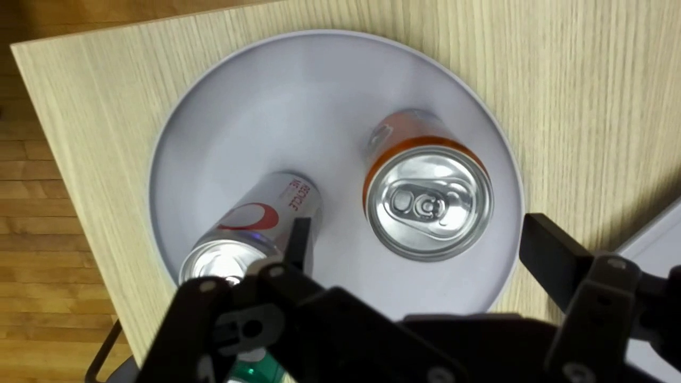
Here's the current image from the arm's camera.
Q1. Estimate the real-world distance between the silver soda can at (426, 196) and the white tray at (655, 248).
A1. Approx. 21.3 cm

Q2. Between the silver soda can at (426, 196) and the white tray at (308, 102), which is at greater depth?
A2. The white tray

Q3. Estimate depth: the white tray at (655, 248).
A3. Approx. 27.1 cm

